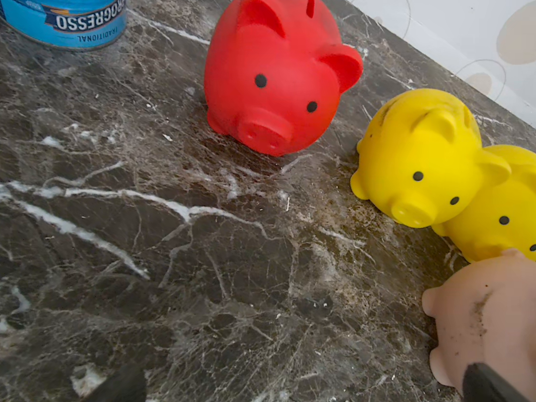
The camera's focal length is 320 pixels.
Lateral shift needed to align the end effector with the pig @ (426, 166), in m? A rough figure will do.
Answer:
right: 0.09m
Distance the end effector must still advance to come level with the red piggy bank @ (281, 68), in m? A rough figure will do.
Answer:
approx. 0.15m
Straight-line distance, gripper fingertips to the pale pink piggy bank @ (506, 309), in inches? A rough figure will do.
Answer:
approx. 8in
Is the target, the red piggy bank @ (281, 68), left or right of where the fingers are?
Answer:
left
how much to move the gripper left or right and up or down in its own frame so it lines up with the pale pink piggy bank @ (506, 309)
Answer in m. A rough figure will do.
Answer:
right: 0.14m, then down: 0.08m
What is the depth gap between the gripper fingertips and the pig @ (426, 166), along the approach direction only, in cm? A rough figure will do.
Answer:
approx. 16cm
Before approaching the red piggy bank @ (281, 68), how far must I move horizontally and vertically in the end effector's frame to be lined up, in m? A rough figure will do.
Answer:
left: 0.01m, then up: 0.07m
